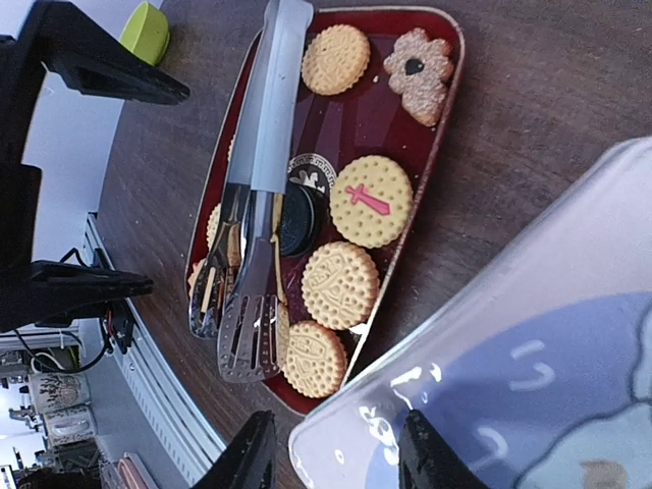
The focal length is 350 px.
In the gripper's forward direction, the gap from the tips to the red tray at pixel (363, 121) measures 13.7 cm.
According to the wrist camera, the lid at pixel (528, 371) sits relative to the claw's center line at 2.4 cm up.
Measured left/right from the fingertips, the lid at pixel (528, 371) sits 5.1 cm right.
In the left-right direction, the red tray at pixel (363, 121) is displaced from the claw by 1.6 cm right.
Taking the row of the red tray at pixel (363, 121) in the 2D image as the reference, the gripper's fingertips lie below it.
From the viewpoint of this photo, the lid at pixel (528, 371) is 7.7 cm away.
